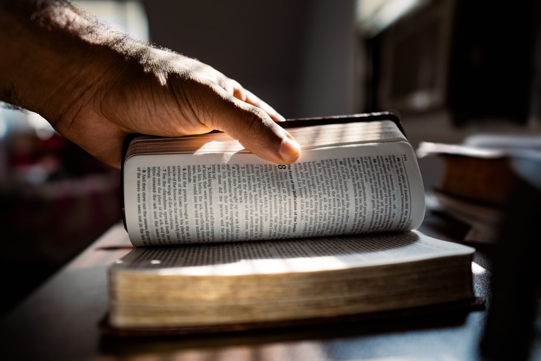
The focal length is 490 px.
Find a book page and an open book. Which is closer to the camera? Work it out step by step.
Book page: pixel (288, 255), depth ≈ 28.1 cm
Open book: pixel (279, 231), depth ≈ 32.3 cm
Depths: 28.1 < 32.3
Closer: book page
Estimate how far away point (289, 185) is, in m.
0.327
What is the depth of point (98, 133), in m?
0.406
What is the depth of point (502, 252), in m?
0.190
